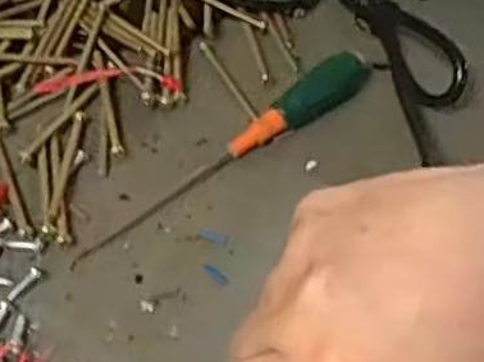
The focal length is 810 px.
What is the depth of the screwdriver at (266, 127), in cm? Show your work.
Opposite edges: (72, 263), (369, 64)
True size parallel to the image plane ≈ 14.3 cm
Size in the image = √((369 − 72)² + (263 − 64)²) = 358 px
Distance from the camera = focal length × true size / size in the image = 810 × 14.3 / 358 = 32.4 cm
